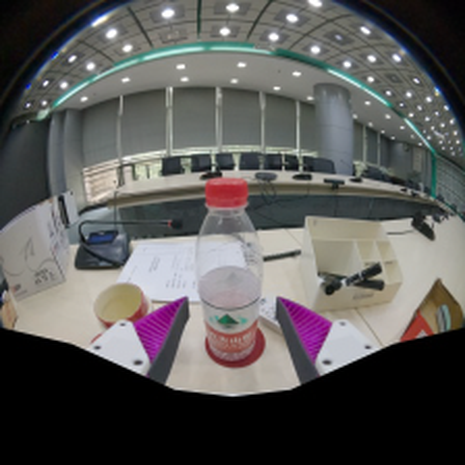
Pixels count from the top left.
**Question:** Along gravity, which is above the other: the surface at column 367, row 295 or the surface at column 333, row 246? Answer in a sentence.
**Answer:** The one that's higher is the surface at column 333, row 246.

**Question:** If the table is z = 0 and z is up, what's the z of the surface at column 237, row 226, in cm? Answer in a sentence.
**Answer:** The surface at column 237, row 226 is 19.7 centimeters above the table.

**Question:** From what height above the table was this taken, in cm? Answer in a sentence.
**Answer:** The camera is 25.0 centimeters above the table.

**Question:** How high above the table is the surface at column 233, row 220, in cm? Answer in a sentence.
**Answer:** Relative to the table, the height of the surface at column 233, row 220 is 20.1 centimeters.

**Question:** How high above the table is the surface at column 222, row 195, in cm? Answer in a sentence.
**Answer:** Measured up from the table, the surface at column 222, row 195 is at 22.1 centimeters.

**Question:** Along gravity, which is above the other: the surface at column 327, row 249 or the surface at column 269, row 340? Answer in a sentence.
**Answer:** Of the surface at column 327, row 249 and the surface at column 269, row 340, the surface at column 327, row 249 is higher.

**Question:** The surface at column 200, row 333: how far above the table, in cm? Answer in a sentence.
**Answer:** Relative to the table, the height of the surface at column 200, row 333 is 0.0 centimeters.

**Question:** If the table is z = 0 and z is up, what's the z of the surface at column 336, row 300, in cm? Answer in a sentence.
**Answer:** The surface at column 336, row 300 is 2.9 centimeters above the table.

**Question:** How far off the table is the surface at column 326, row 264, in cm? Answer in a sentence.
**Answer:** Relative to the table, the height of the surface at column 326, row 264 is 3.9 centimeters.

